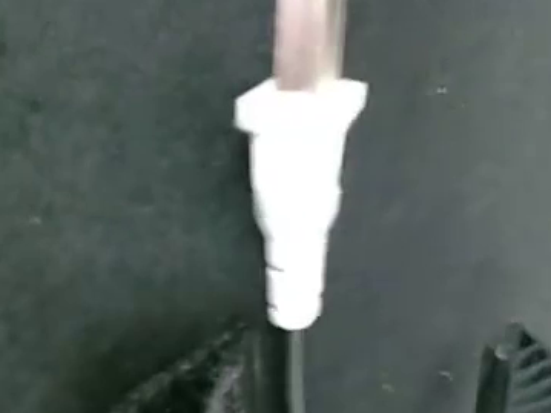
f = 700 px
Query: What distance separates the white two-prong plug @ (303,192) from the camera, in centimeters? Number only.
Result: 11.1
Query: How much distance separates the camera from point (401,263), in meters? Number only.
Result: 0.140
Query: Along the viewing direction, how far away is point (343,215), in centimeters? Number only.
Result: 12.9
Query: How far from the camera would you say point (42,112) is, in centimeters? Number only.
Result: 9.4
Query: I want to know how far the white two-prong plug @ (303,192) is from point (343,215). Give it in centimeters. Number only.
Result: 2.0
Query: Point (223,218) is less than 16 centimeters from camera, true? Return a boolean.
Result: True
